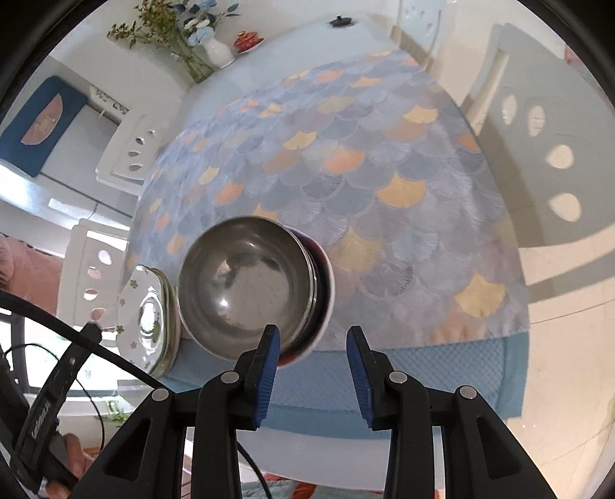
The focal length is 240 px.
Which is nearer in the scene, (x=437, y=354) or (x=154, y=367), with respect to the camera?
(x=437, y=354)

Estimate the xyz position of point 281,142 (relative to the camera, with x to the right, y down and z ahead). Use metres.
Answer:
(-0.045, -0.213, 0.346)

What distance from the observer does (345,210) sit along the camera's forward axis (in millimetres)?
273

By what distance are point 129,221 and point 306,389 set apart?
1277 mm

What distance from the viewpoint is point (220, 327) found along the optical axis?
0.608 feet

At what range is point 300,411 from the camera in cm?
23.8

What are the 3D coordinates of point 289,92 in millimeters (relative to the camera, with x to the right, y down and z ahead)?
(-42, -377, 388)

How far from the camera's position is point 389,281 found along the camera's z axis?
0.235 meters

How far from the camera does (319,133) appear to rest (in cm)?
32.1

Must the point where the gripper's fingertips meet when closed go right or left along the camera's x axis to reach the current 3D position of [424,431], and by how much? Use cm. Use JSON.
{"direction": "right", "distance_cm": 3.2}

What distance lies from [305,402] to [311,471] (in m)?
0.103

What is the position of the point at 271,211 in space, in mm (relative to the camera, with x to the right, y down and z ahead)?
(-53, -85, 316)

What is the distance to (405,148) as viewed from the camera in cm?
26.0

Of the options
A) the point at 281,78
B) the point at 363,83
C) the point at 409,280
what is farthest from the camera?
the point at 281,78

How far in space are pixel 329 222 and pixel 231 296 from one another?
147mm

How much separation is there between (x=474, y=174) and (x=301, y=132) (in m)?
0.268

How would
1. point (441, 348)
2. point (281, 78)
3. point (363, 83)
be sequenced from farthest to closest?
point (281, 78), point (363, 83), point (441, 348)

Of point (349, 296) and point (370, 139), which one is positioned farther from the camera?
point (370, 139)

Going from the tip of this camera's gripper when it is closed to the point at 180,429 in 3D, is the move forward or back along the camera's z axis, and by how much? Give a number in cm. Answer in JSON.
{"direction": "back", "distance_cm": 6.8}

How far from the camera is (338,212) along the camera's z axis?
0.276 meters

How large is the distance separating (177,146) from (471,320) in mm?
742

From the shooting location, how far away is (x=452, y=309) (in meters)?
0.202

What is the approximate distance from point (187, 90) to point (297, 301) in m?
1.087

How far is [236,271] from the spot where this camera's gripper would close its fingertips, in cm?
9.9

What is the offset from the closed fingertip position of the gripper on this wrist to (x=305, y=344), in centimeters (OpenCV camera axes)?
(-0.4, 1.8, 4.4)

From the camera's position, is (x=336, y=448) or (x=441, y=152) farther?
(x=441, y=152)

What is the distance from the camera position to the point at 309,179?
305mm
